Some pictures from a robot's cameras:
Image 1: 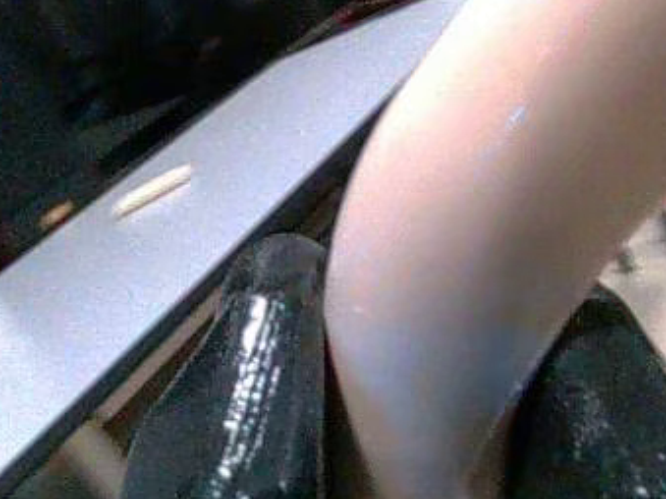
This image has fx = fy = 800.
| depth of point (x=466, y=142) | 0.058m |
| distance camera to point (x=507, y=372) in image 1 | 0.066m |
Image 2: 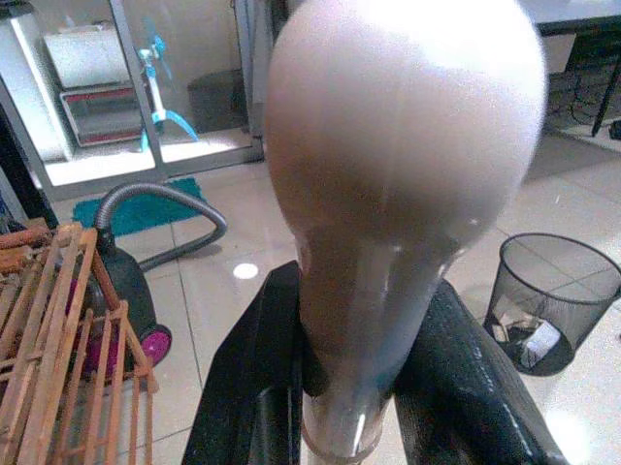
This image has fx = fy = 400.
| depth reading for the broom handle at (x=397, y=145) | 0.049m |
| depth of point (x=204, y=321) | 1.020m |
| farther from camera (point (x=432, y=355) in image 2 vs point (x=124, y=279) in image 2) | point (x=124, y=279) in image 2 |
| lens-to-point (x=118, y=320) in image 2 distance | 0.737m |
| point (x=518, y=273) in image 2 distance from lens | 0.964m |
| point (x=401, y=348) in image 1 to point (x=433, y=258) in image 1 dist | 0.009m |
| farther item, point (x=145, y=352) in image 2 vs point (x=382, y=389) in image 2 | point (x=145, y=352) in image 2 |
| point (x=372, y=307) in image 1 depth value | 0.065m |
